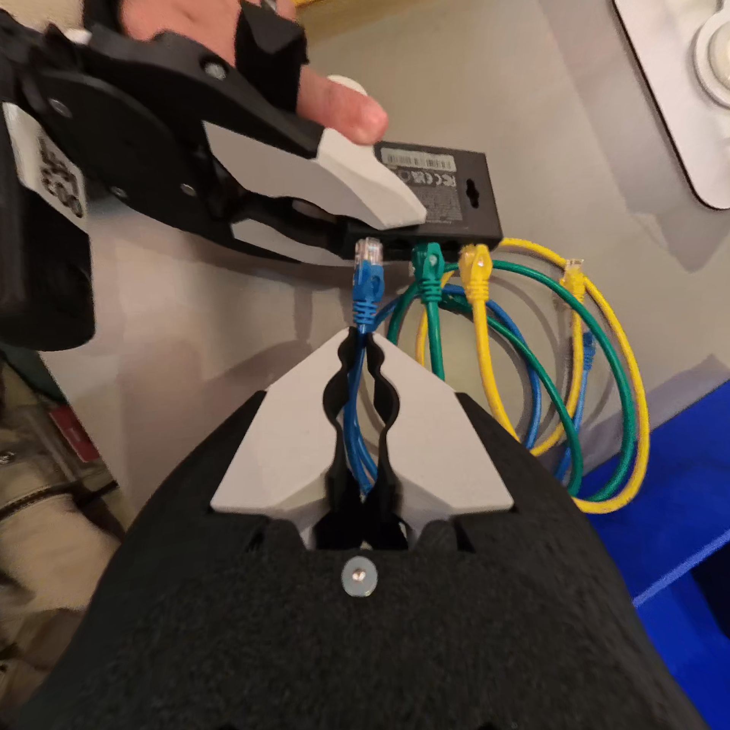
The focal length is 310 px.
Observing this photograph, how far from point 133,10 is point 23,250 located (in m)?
0.096

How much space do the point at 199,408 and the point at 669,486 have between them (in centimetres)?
32.0

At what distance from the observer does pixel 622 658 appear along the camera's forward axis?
0.044 metres

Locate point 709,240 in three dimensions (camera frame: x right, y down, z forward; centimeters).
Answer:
(30.7, -11.0, 27.2)

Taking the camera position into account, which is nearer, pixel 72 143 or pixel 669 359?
pixel 72 143

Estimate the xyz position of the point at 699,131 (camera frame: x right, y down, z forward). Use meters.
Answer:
(0.292, -0.204, 0.267)

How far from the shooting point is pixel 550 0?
25.6 centimetres

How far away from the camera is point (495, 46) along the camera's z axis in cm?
25.0

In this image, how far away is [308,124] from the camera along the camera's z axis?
0.112 meters

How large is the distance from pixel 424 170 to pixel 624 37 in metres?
0.290

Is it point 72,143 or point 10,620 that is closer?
point 72,143

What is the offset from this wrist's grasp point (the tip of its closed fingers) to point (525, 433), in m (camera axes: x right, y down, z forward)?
(0.131, 0.071, 0.097)

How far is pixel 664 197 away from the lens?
26.8 centimetres

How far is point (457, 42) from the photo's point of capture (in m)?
0.246

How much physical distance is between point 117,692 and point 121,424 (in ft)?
0.730

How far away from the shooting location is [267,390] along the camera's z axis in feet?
0.323

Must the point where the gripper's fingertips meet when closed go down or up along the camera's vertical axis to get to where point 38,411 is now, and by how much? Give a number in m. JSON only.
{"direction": "down", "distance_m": 0.052}

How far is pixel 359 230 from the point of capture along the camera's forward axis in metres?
0.141

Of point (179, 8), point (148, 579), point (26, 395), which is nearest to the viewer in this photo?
point (148, 579)

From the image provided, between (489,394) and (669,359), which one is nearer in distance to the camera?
(489,394)

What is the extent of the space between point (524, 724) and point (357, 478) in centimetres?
13.3

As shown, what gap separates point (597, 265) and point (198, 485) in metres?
0.322

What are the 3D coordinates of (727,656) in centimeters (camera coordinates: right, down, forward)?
(29.5, 23.7, 24.9)

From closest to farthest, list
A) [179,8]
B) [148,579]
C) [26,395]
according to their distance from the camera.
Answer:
[148,579]
[179,8]
[26,395]

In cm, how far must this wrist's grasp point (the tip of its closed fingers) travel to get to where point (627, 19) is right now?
37.3

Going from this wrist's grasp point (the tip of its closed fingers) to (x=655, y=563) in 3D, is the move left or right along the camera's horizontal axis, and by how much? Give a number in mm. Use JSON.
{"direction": "right", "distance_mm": 150}

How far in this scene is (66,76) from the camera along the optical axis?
9.7cm
